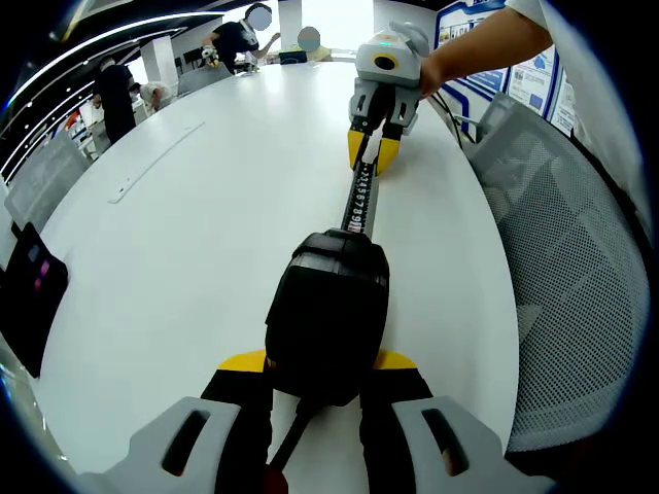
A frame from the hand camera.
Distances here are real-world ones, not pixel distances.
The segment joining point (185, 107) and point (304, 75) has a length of 539 mm.
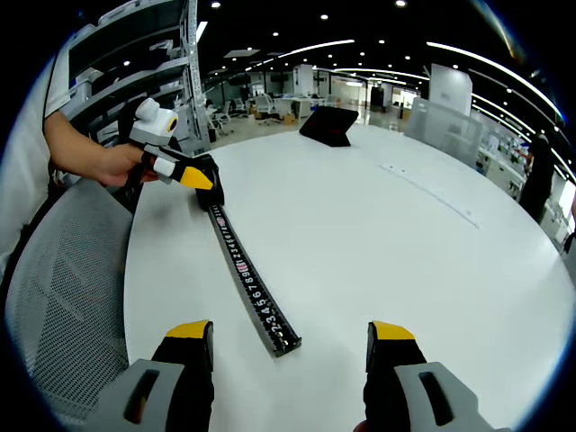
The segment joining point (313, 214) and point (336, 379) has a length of 218 mm.
